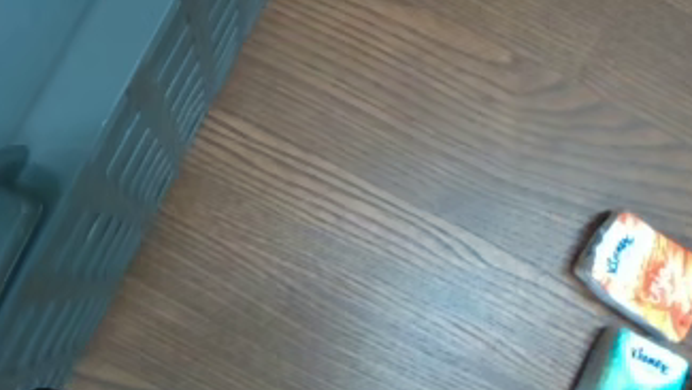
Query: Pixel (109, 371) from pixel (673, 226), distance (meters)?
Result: I get 0.362 m.
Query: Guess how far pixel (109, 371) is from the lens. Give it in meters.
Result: Around 0.410 m.
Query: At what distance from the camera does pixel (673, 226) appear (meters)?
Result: The camera is 0.441 m from pixel (673, 226).
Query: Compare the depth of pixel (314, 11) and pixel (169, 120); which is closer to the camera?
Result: It looks like pixel (169, 120) is nearer.
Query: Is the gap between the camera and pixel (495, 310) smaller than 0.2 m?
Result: Nope.
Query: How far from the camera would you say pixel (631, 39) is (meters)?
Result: Its depth is about 0.460 m.
